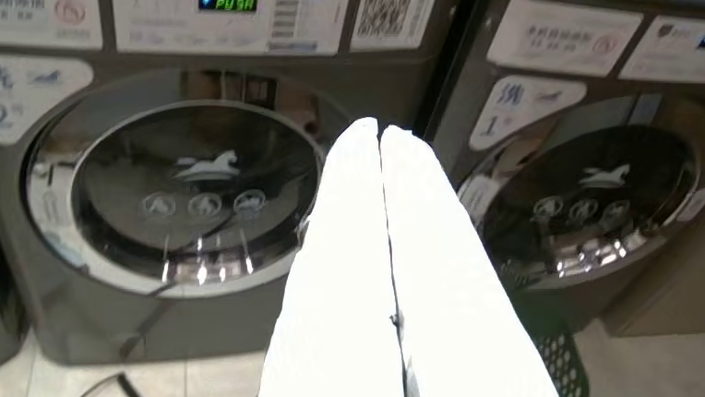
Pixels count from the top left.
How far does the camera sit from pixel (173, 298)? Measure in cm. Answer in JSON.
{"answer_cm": 117.1}
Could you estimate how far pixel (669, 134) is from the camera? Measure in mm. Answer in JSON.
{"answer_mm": 1044}
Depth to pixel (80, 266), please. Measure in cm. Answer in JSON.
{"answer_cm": 102.9}
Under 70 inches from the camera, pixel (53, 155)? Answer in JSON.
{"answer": true}
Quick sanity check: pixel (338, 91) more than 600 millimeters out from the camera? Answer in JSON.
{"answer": true}
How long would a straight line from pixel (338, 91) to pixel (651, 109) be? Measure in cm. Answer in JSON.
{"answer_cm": 51.3}
